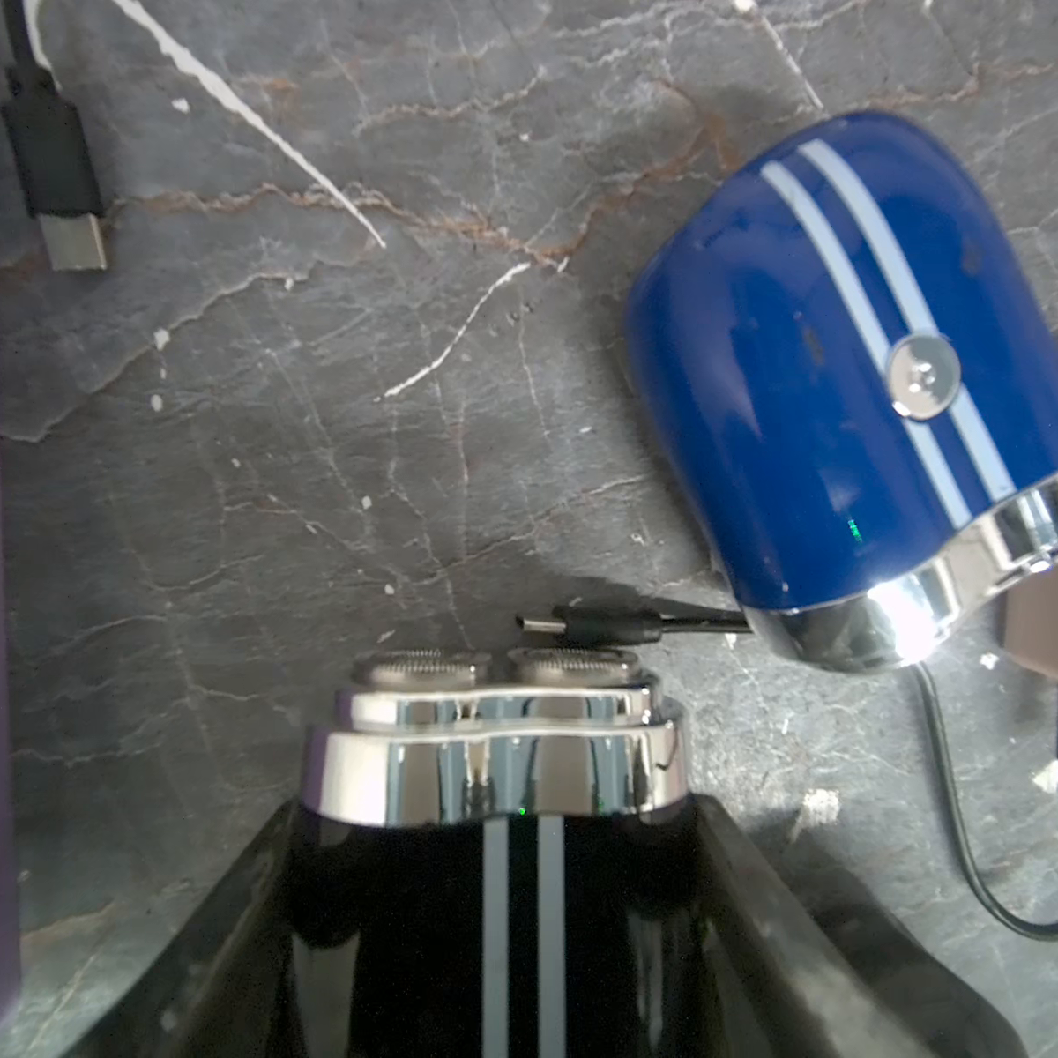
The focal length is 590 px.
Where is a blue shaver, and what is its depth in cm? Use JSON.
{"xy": [872, 416], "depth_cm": 7.8}
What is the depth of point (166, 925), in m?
0.101
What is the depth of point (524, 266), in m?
0.103
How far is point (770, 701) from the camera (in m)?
0.112
